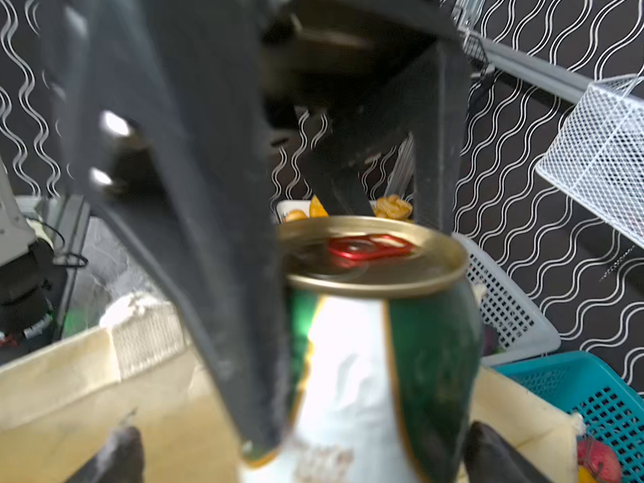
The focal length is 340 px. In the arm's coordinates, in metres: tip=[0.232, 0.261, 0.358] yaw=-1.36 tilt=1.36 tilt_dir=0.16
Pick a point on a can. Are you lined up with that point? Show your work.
Can: pixel (373, 378)
Where the gripper would land if lowered straight down: (302, 445)
Gap right in the picture ~ 0.004 m
Gap up in the picture ~ -0.005 m, ignoring height (the point only appears above the landing spot because of the viewpoint)
Picture right, in the arm's axes = (cos(yaw), sin(yaw)) = (cos(-1.36), sin(-1.36)) = (0.209, -0.978)
Picture up, in the arm's axes = (-sin(yaw), cos(yaw)) = (0.978, 0.209)
Move = gap right * picture right + gap up * picture up = 0.004 * (0.209, -0.978) + (-0.005) * (0.978, 0.209) = (-0.004, -0.005) m
New position = tip + move = (0.232, 0.261) + (-0.004, -0.005) = (0.228, 0.256) m
Length of the move = sqrt((-0.004)**2 + (-0.005)**2) = 0.006 m
Lined up (within 0.02 m)? 0.006 < 0.02, so yes
